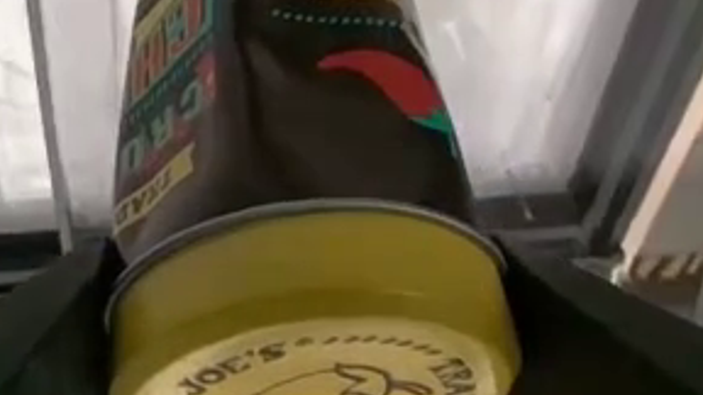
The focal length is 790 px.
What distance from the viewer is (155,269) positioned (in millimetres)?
87

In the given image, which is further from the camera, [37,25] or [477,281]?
[37,25]

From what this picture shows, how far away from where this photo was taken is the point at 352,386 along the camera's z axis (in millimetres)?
92

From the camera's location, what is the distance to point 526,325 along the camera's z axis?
98 mm

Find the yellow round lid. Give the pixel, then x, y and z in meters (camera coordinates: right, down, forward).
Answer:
[308, 357], at (-0.005, 0.017, 0.086)

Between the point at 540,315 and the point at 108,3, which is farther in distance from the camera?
the point at 108,3

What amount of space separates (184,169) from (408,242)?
0.03 metres

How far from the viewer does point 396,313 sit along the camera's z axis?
8.3cm

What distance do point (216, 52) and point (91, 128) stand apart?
0.609 ft

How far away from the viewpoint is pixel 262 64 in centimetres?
10.1

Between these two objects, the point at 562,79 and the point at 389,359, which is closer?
the point at 389,359

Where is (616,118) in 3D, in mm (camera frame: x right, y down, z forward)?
(94, -29, 301)

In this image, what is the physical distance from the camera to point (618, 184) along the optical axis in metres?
0.32

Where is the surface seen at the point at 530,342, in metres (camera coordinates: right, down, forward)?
(0.020, 0.017, 0.097)

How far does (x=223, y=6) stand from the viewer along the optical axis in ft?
0.36

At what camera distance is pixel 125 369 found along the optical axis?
8.6cm

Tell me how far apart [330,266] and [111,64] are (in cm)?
19.5

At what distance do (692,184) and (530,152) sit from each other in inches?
2.70
